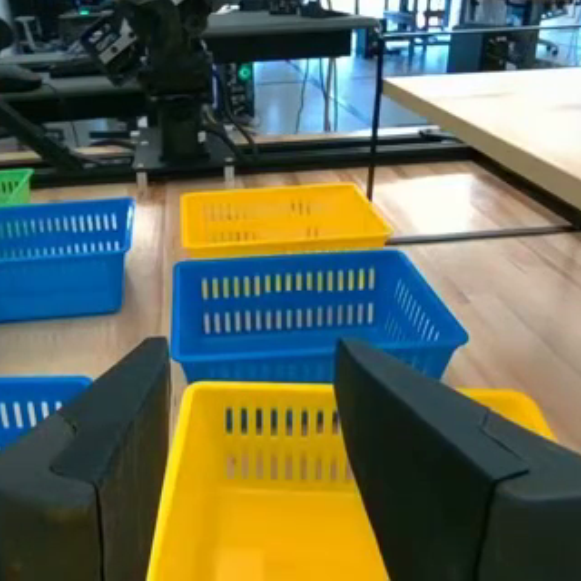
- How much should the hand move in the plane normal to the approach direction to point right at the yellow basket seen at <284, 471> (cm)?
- You'd move 2.6 cm to the right and 13.8 cm down.
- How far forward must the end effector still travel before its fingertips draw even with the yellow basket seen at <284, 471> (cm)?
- Around 13.3 cm to go.
